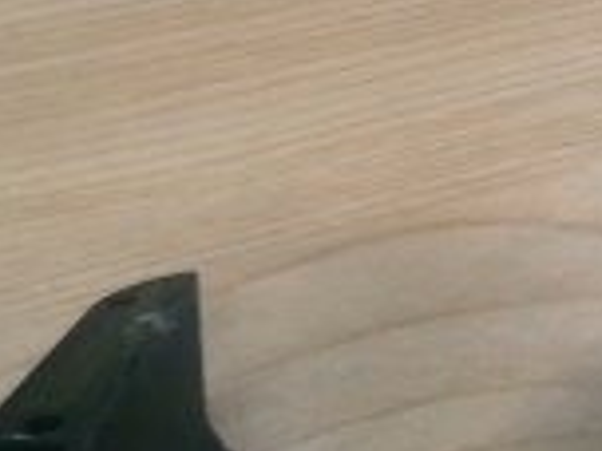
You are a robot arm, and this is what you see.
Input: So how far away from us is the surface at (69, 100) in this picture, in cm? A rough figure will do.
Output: Approximately 14 cm.
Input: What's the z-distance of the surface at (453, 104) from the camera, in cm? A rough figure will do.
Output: Somewhere near 14 cm.
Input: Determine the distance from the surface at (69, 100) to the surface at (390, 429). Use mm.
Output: 70 mm
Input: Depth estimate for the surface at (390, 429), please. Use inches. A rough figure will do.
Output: Around 4 in.
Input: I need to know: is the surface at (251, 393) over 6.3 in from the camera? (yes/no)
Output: no
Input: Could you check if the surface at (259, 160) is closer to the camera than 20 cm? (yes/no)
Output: yes
